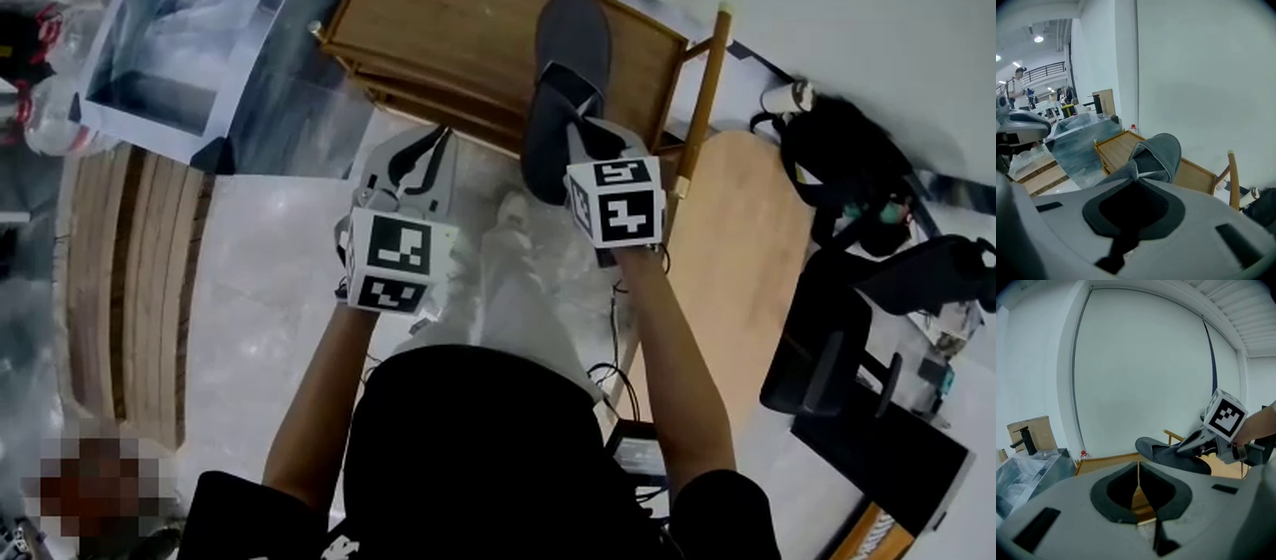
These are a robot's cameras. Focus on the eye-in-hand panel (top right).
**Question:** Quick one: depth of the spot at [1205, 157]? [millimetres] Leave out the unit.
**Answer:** 448

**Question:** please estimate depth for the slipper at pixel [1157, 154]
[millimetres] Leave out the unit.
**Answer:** 151

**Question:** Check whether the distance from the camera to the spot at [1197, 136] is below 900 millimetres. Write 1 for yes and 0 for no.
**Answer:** 1

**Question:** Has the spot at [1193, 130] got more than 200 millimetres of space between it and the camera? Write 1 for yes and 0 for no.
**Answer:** 1

